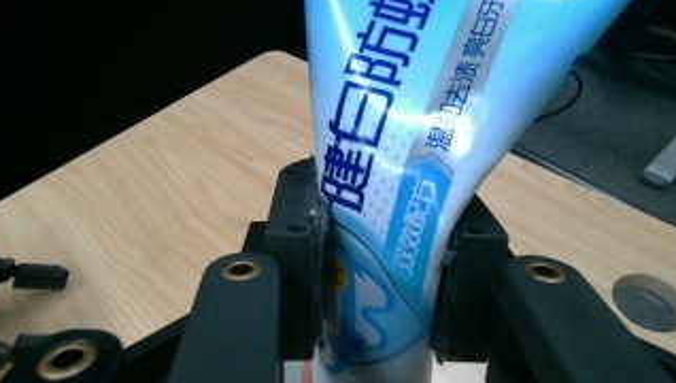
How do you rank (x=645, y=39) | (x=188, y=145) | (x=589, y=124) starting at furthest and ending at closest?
1. (x=645, y=39)
2. (x=589, y=124)
3. (x=188, y=145)

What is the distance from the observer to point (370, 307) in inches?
3.38

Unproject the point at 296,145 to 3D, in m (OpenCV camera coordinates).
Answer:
(-0.046, -0.051, 0.512)

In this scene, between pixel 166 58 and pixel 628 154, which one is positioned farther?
pixel 628 154

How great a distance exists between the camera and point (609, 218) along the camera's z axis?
0.405 meters

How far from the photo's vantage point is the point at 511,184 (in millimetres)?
444

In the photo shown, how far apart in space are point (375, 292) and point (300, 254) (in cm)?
1.7

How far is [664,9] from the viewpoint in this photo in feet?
5.530

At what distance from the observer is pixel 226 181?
0.484 meters

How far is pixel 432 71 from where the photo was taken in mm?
73

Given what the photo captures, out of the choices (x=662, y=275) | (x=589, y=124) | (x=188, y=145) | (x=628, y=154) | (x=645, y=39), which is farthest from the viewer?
(x=645, y=39)

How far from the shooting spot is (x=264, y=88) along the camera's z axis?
0.599m

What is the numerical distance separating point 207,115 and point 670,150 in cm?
130.4

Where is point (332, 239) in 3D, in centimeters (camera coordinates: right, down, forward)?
(-0.1, 0.9, 8.6)

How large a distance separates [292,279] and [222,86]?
22.62 inches

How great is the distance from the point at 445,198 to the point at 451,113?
0.014m

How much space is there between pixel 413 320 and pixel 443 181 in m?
0.027

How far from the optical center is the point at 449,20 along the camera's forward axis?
0.071 meters

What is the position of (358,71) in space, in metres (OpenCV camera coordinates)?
(0.003, -0.020, 0.076)

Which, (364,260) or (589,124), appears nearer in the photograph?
(364,260)

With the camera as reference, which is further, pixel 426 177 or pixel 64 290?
pixel 64 290

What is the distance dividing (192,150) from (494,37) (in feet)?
1.627

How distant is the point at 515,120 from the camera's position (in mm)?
74
